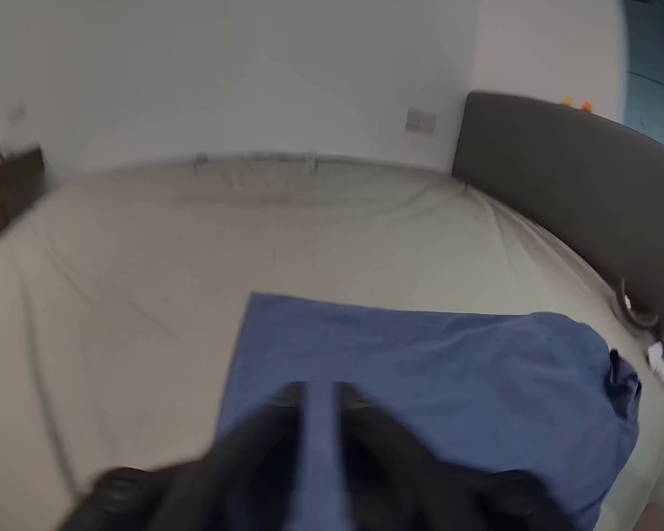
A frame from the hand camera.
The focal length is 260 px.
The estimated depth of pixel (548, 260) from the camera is 57.3 cm.
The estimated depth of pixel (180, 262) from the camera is 39.0 cm.
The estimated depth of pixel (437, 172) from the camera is 122.1 cm.
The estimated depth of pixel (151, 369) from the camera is 22.5 cm.
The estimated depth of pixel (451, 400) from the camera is 24.5 cm.
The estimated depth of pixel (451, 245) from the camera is 55.1 cm.
